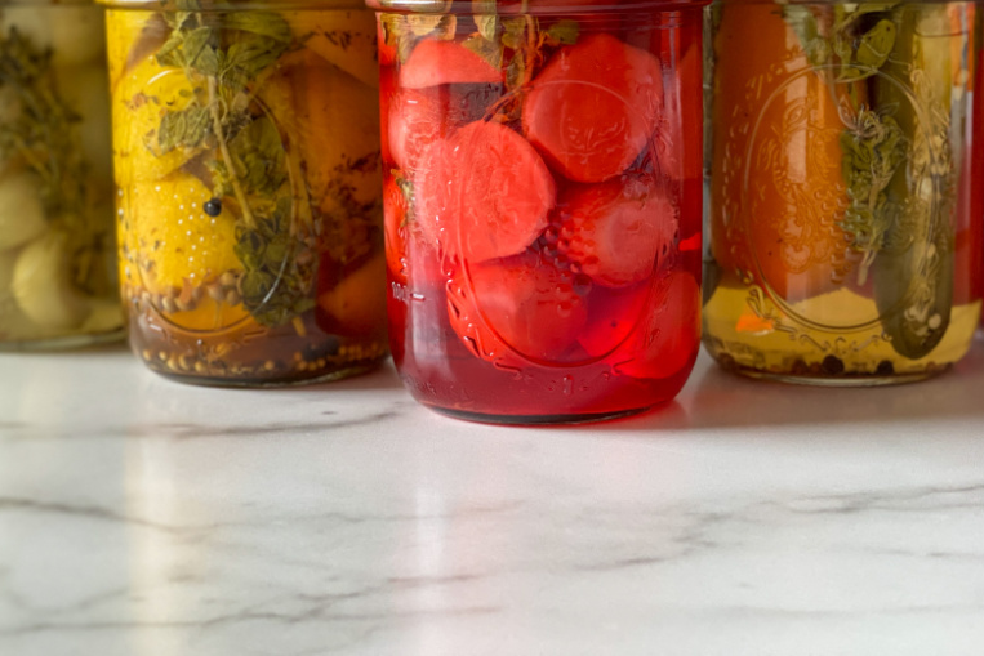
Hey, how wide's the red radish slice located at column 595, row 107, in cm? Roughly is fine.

Looks like 4 cm.

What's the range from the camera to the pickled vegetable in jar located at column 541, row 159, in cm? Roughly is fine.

Its depth is about 51 cm.

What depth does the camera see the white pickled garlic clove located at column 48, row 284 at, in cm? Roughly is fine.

Depth: 62 cm.

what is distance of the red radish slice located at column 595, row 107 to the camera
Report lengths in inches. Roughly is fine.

It's about 20 in away.

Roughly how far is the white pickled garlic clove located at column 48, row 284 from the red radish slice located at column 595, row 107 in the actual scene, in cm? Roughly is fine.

~20 cm

